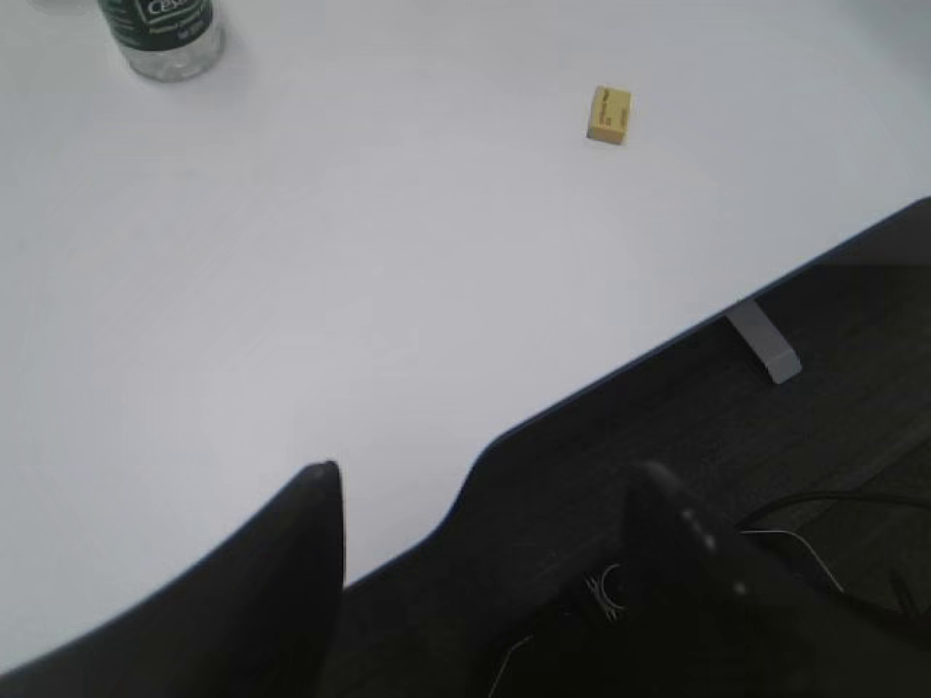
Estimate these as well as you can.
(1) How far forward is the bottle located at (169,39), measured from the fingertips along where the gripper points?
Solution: Approx. 32.2 centimetres.
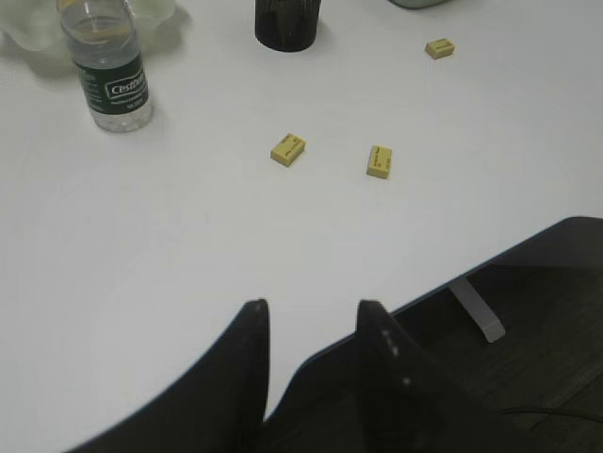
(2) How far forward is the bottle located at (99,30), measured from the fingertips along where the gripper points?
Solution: Approx. 30.4 centimetres.
